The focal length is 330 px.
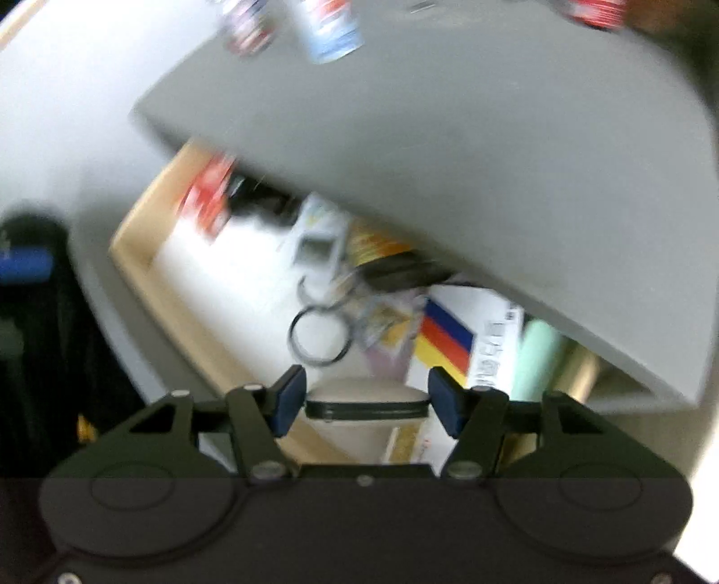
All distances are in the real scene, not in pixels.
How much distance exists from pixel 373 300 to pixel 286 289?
77 millimetres

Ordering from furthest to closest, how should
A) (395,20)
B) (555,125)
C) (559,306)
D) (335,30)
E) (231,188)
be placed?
(231,188), (395,20), (335,30), (555,125), (559,306)

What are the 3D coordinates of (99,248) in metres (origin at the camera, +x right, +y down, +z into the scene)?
(-0.228, -0.042, 0.213)

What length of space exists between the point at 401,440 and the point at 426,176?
6.49 inches

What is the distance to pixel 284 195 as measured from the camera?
0.270m

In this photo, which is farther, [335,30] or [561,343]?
[561,343]

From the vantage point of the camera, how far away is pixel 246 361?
265mm

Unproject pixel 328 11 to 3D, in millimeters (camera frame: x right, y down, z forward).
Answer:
(-25, -183, 154)

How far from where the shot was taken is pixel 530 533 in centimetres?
3.9

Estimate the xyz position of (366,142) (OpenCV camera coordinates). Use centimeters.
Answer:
(-0.1, -7.6, 15.2)

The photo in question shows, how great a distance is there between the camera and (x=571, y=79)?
6.01 inches

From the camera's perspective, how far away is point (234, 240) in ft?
0.993

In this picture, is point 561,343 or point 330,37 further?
point 561,343

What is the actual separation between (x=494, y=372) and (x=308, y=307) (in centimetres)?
15.2

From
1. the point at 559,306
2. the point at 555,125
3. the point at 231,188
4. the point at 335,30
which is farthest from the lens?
the point at 231,188

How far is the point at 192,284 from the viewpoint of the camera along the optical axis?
0.295 meters

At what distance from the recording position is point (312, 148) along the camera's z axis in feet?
0.513

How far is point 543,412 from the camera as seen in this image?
72mm

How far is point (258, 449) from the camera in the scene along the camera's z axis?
2.48 inches

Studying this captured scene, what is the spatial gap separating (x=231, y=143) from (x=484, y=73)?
158 millimetres

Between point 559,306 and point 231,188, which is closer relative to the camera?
point 559,306

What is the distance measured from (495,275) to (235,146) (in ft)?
0.509

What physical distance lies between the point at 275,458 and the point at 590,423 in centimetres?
7.5
